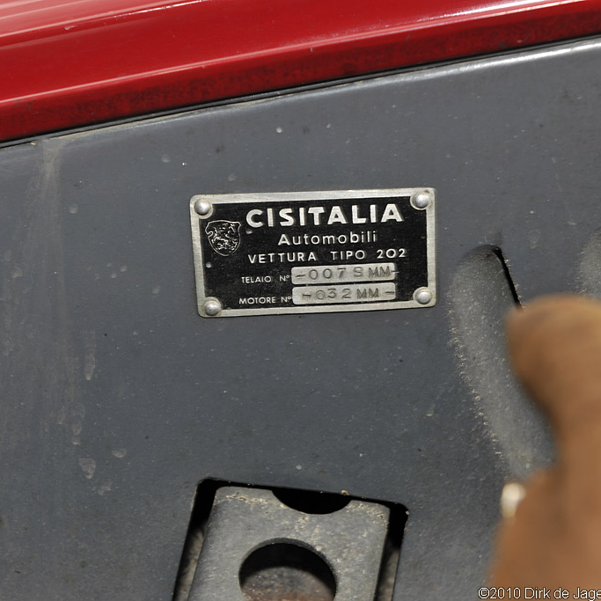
**If I'm looking through this camera, how far away is the metal identification plate near (313, 251)? Use m.**
0.364 m

**how far is the metal identification plate near (313, 251) from the round hole in bracket near (311, 500) in real life
Use m.**
0.088 m

**Estimate depth: the round hole in bracket near (311, 500). Use m.**
0.401 m

**Find the distance between point (355, 429) and the camera. Use m.**
0.374 m

**Say the depth of point (326, 247). Use m.**
0.364 m

**How far from the camera would you say point (474, 70) is? Use m.**
0.349 m

**does point (594, 234) exceed 0.2 m in distance from the camera**
yep

